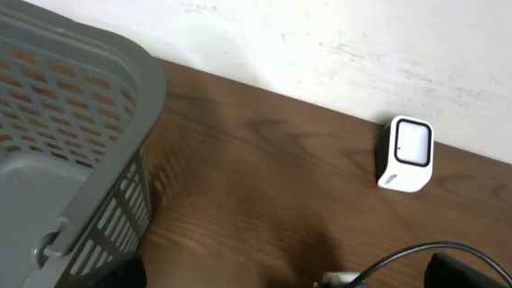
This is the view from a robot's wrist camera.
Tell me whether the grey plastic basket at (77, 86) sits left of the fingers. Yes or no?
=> Yes
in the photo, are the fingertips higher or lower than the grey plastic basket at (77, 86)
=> Lower.
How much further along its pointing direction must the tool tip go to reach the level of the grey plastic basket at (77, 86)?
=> Roughly 9.7 inches.
